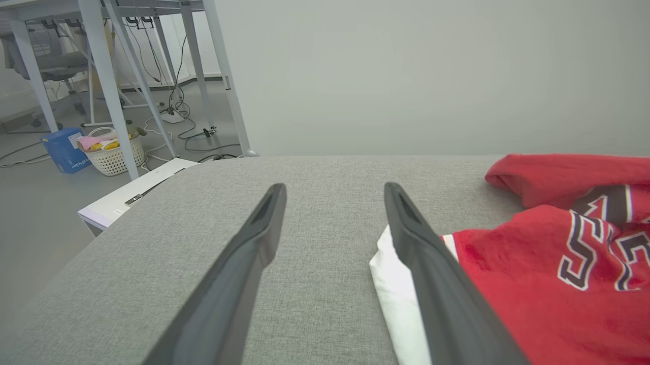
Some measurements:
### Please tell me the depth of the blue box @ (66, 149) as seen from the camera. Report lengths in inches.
It's about 46.2 in away.

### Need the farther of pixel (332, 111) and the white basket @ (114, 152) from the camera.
The white basket @ (114, 152).

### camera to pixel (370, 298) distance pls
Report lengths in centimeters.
Depth: 20.2 cm.

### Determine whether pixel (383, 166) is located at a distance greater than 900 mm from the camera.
No.

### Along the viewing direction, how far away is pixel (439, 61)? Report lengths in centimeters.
Its depth is about 52.2 cm.

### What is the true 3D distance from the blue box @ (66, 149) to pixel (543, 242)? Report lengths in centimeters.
Somewhere around 176.4 cm.

